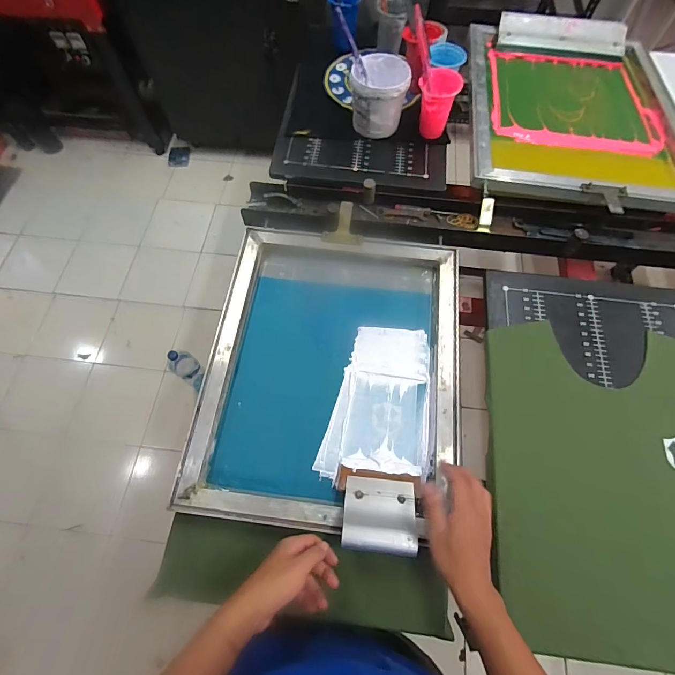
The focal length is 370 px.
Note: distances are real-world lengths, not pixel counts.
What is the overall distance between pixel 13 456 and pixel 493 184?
69.41 inches

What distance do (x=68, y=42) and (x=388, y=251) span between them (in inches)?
63.30

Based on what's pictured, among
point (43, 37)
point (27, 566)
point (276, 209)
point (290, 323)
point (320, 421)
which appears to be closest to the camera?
point (320, 421)

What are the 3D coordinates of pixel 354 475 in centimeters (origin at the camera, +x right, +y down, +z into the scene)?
(2.6, 20.9, 55.9)

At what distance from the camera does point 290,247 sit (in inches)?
28.58

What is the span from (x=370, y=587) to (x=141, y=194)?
6.379 ft

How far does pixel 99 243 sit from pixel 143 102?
0.677m

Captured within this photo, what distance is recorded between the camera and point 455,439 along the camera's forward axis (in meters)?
0.570

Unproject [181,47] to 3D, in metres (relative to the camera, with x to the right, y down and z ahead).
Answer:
(-0.626, -1.162, 1.481)

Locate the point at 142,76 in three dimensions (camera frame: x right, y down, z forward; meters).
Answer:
(-0.849, -1.133, 1.606)

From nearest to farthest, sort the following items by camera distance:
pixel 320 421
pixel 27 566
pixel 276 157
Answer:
pixel 320 421 < pixel 276 157 < pixel 27 566

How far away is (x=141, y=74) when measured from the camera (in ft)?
5.231

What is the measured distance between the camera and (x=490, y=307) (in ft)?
2.278

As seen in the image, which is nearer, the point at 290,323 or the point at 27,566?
the point at 290,323

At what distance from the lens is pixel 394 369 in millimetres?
638

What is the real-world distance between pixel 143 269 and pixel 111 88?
31.13 inches

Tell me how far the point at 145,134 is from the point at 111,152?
26.2 cm

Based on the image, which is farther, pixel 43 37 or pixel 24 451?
pixel 43 37

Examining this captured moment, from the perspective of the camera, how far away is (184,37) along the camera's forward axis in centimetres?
145.3

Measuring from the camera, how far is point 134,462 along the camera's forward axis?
1320mm

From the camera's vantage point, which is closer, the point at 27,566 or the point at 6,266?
the point at 27,566

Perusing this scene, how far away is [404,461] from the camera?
576mm

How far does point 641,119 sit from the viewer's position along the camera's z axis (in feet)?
2.761
